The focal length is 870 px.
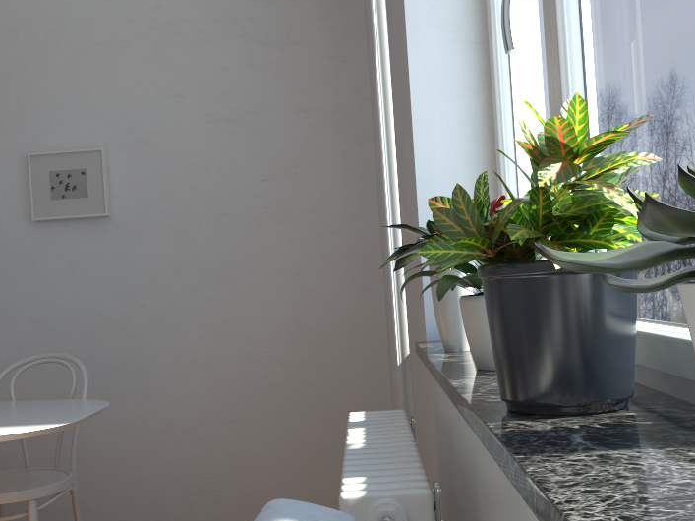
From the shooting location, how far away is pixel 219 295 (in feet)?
11.5

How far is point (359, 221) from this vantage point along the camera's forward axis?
138 inches

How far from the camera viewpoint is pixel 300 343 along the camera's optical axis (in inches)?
138

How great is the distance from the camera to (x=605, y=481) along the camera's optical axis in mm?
706

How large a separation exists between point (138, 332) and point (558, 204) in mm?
2667

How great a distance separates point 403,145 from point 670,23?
69.7 inches

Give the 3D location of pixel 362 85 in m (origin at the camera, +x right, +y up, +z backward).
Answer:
(0.06, 0.70, -3.52)

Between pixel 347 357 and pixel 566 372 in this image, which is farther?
pixel 347 357

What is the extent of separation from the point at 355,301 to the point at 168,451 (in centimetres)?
97

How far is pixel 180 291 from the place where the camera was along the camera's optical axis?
3.51 m

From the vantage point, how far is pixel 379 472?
1496mm

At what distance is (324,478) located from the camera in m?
3.48

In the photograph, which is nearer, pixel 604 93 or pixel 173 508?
pixel 604 93

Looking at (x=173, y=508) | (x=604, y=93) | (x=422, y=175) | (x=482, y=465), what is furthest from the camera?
(x=173, y=508)

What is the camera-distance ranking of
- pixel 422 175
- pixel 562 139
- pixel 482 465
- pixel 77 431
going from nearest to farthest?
pixel 562 139 < pixel 482 465 < pixel 422 175 < pixel 77 431

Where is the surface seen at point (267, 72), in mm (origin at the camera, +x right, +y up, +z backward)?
(-322, 758, -3524)

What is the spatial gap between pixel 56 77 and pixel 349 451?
8.10 feet

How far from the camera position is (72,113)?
3.54 metres

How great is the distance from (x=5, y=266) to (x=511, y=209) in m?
2.97

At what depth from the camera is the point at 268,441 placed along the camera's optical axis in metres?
3.49

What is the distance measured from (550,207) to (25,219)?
2.95 metres

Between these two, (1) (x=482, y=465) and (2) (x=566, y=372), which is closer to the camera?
(2) (x=566, y=372)

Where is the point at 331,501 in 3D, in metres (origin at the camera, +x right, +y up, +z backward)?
(-0.06, -0.97, -3.48)
